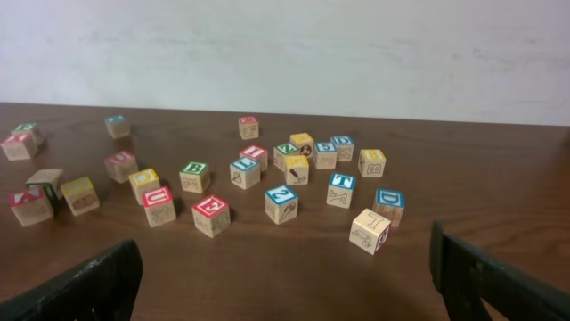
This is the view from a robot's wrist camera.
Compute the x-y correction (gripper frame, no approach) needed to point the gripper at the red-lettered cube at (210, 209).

left: 3.1 inches, down: 4.3 inches

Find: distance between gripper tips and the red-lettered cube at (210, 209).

9.2 inches

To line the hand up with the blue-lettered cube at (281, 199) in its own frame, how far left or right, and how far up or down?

left: 0.1 inches, down: 4.2 inches

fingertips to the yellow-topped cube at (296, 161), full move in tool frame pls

right: 0.7 inches, down: 3.8 inches, forward: 11.4 inches

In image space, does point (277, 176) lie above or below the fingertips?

above

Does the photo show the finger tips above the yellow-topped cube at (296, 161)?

no

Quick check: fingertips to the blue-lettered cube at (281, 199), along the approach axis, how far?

8.3 inches

